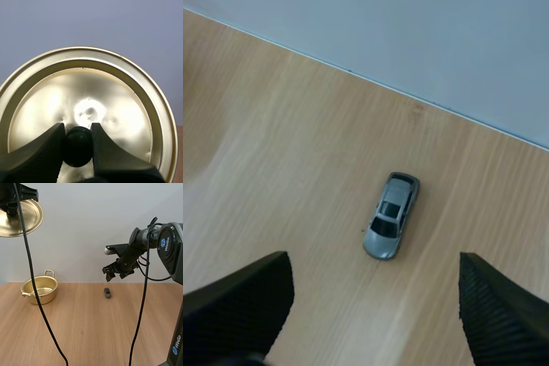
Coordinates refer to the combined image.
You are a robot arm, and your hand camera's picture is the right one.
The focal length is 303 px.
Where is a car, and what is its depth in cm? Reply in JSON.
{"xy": [390, 227], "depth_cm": 21.8}
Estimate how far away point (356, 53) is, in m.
0.232
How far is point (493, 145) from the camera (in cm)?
24.7
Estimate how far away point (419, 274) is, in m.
0.229
